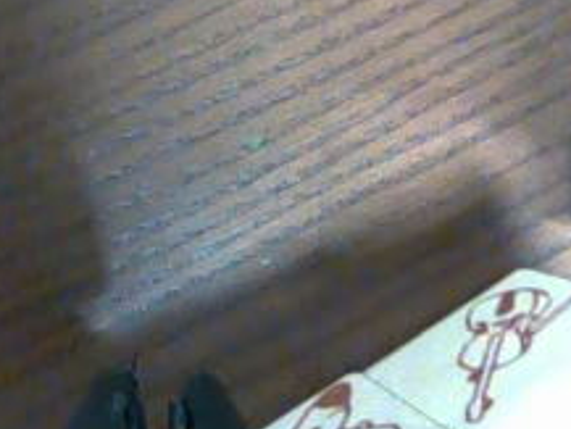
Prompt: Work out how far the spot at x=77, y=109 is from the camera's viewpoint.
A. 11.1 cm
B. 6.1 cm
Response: A. 11.1 cm

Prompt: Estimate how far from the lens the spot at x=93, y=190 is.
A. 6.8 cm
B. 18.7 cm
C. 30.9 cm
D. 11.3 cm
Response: D. 11.3 cm

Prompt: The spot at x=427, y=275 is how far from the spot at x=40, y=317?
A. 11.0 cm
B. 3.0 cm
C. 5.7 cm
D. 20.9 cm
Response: C. 5.7 cm

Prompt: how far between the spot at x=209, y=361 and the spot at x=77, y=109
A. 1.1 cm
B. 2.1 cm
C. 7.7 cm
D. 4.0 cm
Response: D. 4.0 cm

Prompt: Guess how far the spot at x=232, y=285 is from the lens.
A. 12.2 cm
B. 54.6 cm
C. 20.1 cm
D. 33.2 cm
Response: A. 12.2 cm

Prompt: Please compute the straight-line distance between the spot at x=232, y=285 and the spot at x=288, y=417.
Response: 2.0 cm.

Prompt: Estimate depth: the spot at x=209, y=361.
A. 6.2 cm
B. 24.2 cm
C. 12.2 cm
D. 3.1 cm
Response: C. 12.2 cm

